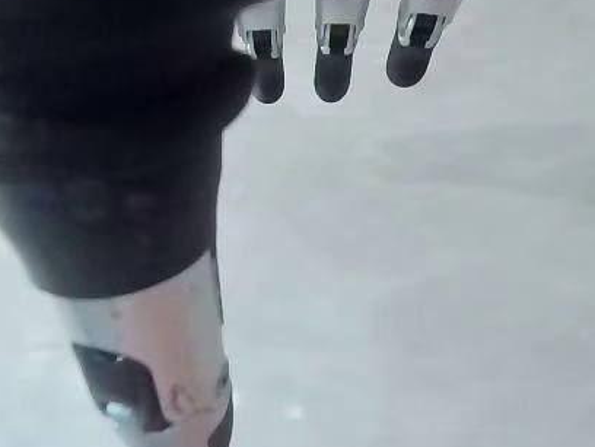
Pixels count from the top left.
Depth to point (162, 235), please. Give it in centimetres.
5.7 cm
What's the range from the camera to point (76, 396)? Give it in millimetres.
163 mm
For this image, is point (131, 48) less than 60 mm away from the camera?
yes
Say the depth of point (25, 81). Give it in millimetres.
43 mm
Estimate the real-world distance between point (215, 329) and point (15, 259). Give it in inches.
5.2 in
